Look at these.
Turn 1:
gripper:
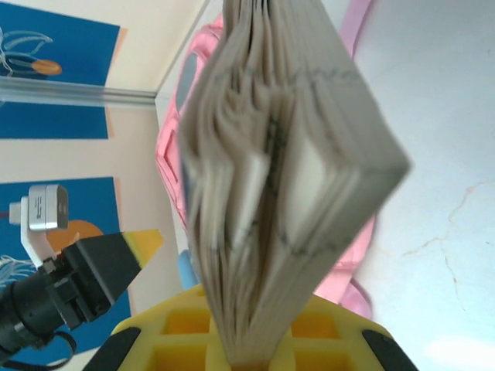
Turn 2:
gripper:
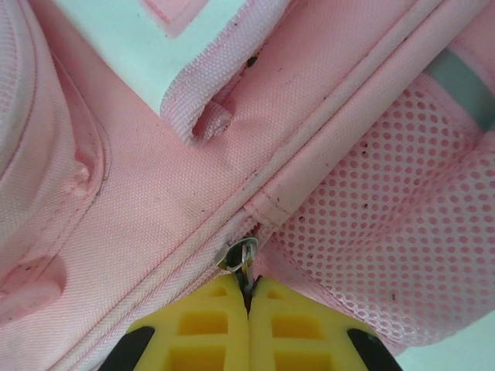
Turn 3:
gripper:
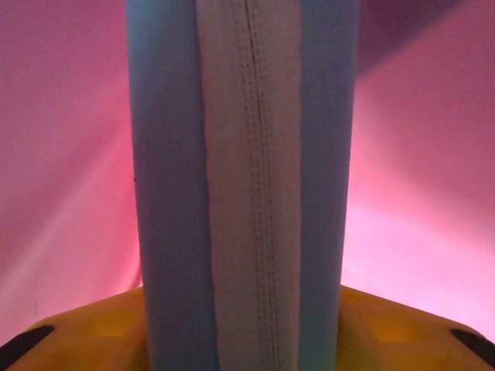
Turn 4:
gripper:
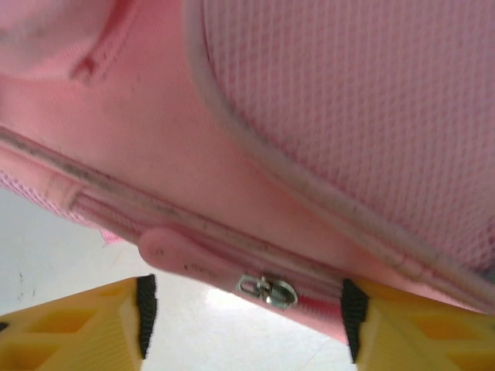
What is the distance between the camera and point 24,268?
In camera coordinates, point 24,268 has a depth of 241 mm.

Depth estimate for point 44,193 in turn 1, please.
The camera depth at point 44,193 in turn 1 is 276 mm.

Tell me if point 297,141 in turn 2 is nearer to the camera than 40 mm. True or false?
False.

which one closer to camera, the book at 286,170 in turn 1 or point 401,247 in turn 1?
When the book at 286,170 in turn 1 and point 401,247 in turn 1 are compared by distance to the camera, the closer is the book at 286,170 in turn 1.

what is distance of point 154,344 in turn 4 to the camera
The range from the camera to point 154,344 in turn 4 is 232 mm.

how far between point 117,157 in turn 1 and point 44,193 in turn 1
Straight-line distance, point 117,157 in turn 1 to point 44,193 in turn 1: 586 mm.

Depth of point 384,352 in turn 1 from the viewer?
Point 384,352 in turn 1 sits 56 mm from the camera.

